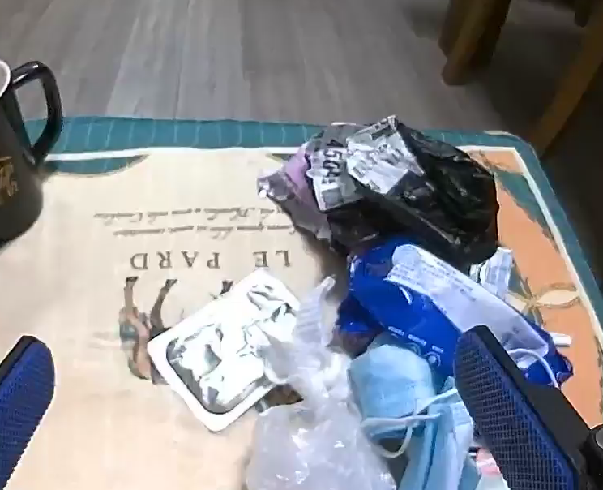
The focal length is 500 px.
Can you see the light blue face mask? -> yes
